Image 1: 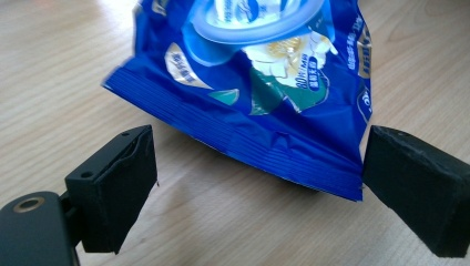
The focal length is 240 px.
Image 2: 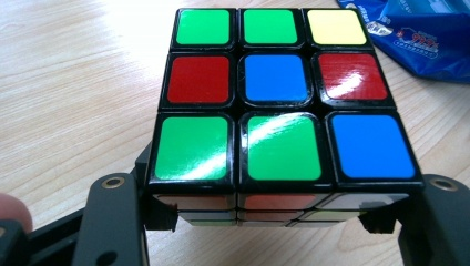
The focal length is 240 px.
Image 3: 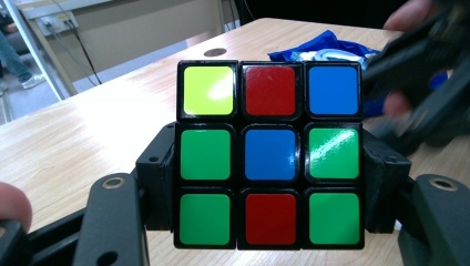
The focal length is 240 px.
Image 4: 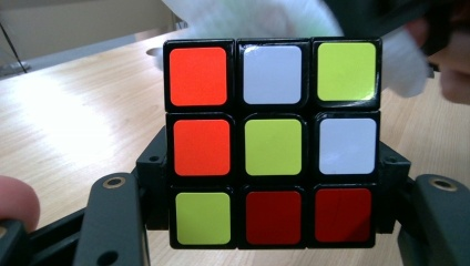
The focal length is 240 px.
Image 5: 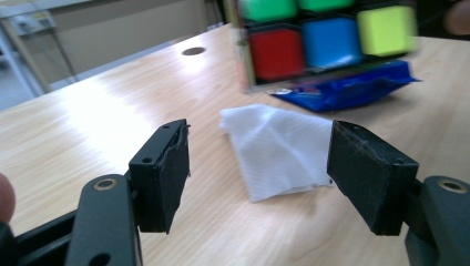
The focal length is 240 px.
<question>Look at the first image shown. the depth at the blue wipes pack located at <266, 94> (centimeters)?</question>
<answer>approx. 10.4 cm</answer>
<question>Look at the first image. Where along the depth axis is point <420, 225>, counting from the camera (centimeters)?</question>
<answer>approx. 7.0 cm</answer>
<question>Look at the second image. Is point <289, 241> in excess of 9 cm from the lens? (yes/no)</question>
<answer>yes</answer>
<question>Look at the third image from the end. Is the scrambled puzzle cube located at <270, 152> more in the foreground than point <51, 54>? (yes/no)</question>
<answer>yes</answer>
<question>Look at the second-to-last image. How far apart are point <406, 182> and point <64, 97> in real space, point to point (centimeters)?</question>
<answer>approx. 39.3 cm</answer>
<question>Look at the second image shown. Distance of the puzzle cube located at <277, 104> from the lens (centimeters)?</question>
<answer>approx. 7.0 cm</answer>
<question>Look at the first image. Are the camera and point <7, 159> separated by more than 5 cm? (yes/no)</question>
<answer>yes</answer>
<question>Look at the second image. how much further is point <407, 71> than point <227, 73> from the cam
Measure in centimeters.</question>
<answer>approx. 12.2 cm</answer>
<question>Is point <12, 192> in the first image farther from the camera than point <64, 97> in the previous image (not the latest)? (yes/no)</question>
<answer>no</answer>
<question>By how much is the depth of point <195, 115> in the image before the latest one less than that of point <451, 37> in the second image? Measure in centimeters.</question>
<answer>11.9 cm</answer>
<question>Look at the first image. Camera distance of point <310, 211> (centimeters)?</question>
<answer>approx. 11.3 cm</answer>
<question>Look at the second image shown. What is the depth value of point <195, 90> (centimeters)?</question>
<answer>approx. 7.3 cm</answer>
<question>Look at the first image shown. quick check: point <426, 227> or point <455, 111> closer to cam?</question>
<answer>point <426, 227></answer>
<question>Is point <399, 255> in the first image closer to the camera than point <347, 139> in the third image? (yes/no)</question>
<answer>no</answer>
